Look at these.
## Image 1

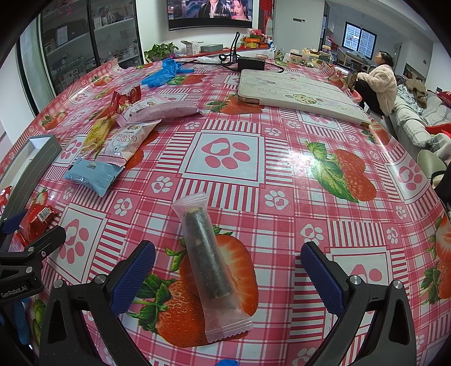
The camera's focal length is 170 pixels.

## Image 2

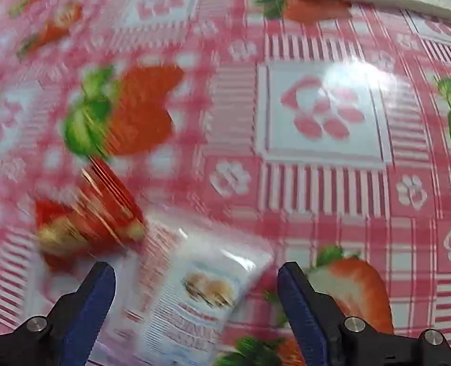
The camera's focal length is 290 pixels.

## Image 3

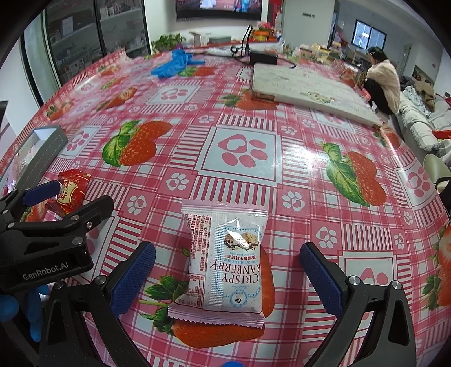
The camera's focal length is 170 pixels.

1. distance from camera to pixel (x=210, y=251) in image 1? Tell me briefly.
About 0.095 meters.
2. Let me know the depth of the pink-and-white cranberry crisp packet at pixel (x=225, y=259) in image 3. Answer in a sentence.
The pink-and-white cranberry crisp packet at pixel (x=225, y=259) in image 3 sits about 0.089 meters away.
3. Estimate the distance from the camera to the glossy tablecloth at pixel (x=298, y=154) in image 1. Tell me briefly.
Somewhere near 0.165 meters.
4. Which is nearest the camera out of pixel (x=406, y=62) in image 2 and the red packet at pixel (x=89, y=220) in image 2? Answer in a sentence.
Pretty sure it's the red packet at pixel (x=89, y=220) in image 2.
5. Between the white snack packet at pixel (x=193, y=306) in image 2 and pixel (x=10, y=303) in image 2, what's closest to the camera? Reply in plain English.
The white snack packet at pixel (x=193, y=306) in image 2, I think.
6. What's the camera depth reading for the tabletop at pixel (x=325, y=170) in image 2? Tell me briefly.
0.138 meters or so.
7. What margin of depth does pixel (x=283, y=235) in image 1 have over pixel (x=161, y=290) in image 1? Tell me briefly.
By about 0.024 meters.
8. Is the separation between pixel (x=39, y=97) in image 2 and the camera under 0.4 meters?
Yes.
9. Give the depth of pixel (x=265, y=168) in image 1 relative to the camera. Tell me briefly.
0.153 meters, roughly.
